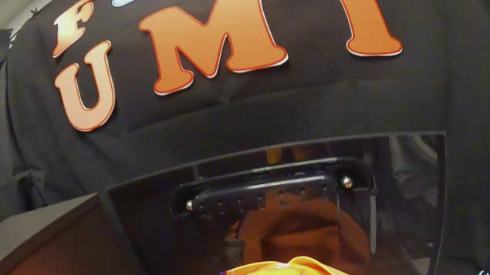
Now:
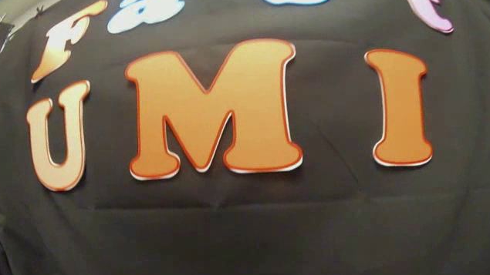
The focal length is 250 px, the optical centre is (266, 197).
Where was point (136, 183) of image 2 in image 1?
[160, 100]
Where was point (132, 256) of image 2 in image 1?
[163, 163]
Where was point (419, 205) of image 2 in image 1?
[399, 88]
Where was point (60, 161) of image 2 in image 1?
[92, 104]
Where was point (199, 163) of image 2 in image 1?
[208, 72]
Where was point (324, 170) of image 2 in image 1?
[310, 64]
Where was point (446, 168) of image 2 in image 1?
[419, 59]
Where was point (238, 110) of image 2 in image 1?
[231, 32]
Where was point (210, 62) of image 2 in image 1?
[203, 7]
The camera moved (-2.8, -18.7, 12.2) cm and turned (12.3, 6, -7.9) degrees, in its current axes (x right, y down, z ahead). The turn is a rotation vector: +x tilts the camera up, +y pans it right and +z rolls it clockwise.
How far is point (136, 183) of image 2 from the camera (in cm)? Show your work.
Same point in image 1: (160, 100)
Lens distortion: too large to triangulate
Depth ≈ 50.9 cm
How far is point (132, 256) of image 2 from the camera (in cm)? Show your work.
Same point in image 1: (163, 163)
Lens distortion: too large to triangulate
Depth ≈ 55.0 cm
